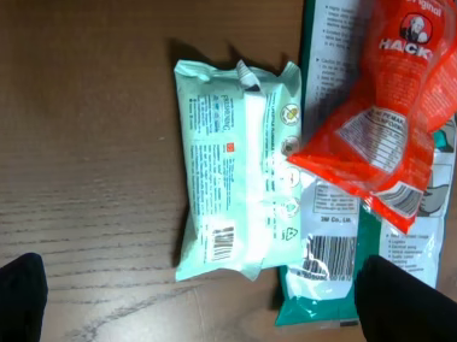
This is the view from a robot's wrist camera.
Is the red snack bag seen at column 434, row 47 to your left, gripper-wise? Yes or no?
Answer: No
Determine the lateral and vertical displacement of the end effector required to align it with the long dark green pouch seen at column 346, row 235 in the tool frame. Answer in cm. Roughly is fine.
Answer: 10cm to the right, then 10cm down
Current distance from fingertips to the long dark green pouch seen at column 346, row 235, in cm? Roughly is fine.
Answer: About 20cm
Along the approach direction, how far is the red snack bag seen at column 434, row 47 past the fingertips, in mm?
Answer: About 141mm
